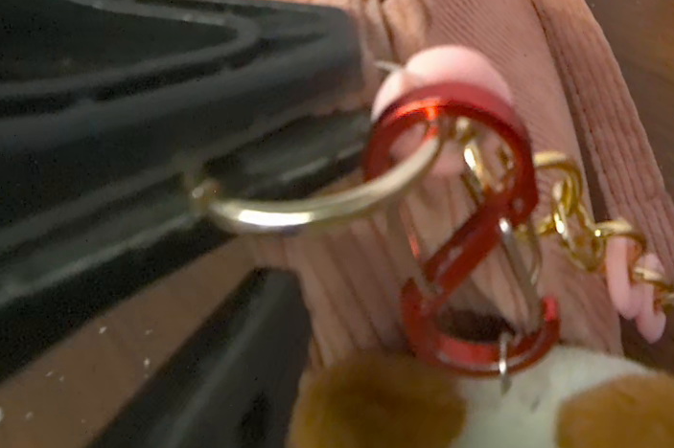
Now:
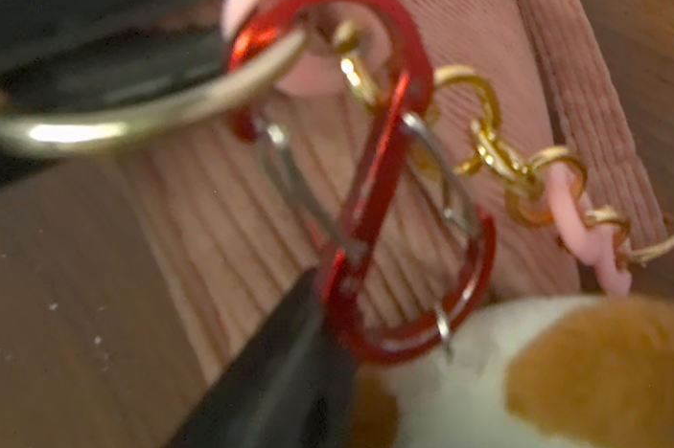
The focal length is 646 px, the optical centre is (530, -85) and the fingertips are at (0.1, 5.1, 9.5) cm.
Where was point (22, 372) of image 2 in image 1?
[74, 393]
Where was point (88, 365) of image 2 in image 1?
[137, 386]
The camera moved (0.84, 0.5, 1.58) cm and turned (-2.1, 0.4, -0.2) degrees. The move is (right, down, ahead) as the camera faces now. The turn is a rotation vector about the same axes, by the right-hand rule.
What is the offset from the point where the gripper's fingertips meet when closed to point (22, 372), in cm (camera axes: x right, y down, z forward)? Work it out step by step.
In image 1: (74, 393)
Lens distortion: small
With the camera's turn undone = (74, 393) rotated by (2.1, -0.4, 0.2) degrees = (78, 358)
Shift in x = 78 - 22 = 56 px
Pixels from centre = 78 - 530 = -452 px
Depth = (focal length × move right - pixels from centre × move ahead) / shift = (646 × 0.84 - (-452) × 1.58) / 56 = (542.64 - (-714.16)) / 56 = 1256.8 / 56 = 22.4 cm
Right of the camera ≈ -17.8 cm
Down from the camera ≈ 14.8 cm
Offset = (right, down, depth) - fingertips = (-17.8, 14.8, 22.4) - (0.1, 5.1, 9.5) = (-17.9, 9.7, 12.9) cm
Between the fingers? no
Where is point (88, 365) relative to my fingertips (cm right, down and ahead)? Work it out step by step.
In image 1: (137, 386)
Lens distortion: small
With the camera's turn undone = (137, 386) rotated by (2.1, -0.4, 0.2) degrees = (139, 351)
Shift in x = 139 - 88 = 51 px
Pixels from centre = 139 - 530 = -391 px
Depth = (focal length × move right - pixels from centre × move ahead) / shift = (646 × 0.84 - (-391) × 1.58) / 51 = (542.64 - (-617.78)) / 51 = 1160.42 / 51 = 22.8 cm
Right of the camera ≈ -15.8 cm
Down from the camera ≈ 14.9 cm
Offset = (right, down, depth) - fingertips = (-15.8, 14.9, 22.8) - (0.1, 5.1, 9.5) = (-15.9, 9.8, 13.3) cm
Between the fingers? no
